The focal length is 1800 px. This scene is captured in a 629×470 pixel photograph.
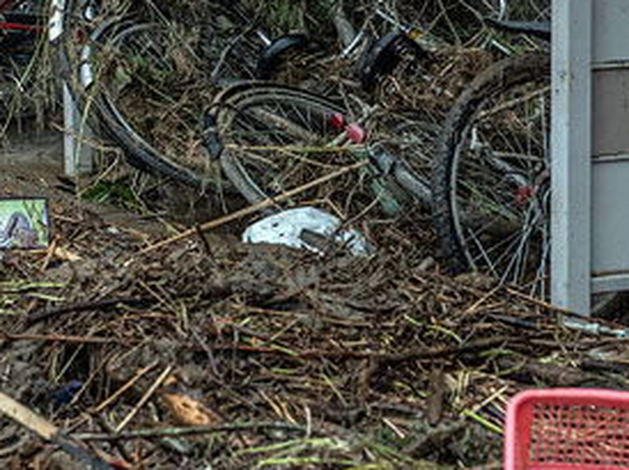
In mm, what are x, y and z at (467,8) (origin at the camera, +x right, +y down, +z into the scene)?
(587, -874, 6877)

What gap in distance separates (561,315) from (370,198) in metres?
1.31

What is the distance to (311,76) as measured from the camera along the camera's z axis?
6.73m

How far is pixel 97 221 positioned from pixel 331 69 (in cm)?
103

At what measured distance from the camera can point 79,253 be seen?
5981 mm

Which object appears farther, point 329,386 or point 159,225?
point 159,225

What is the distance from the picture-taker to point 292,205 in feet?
20.2

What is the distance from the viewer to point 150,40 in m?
6.95

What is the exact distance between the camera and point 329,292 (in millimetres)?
4811

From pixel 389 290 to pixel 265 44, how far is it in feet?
7.66

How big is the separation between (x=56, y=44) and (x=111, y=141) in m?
0.47

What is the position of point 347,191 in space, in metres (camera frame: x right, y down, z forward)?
(0.11, -0.15, 6.19)

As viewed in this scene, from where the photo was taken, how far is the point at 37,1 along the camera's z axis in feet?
27.7

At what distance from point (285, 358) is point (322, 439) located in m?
0.53

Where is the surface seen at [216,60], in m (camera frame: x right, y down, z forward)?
(-0.38, -0.68, 6.98)

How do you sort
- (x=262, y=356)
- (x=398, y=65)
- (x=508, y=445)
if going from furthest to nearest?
(x=398, y=65), (x=262, y=356), (x=508, y=445)

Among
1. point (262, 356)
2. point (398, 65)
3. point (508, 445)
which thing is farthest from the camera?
point (398, 65)

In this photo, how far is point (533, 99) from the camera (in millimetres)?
5632

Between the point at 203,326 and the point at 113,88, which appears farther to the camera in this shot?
the point at 113,88

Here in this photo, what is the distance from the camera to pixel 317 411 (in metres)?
4.12

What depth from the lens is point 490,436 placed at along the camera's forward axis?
3.99 meters

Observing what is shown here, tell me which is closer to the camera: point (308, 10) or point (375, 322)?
point (375, 322)

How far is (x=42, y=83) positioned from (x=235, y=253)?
89.3 inches
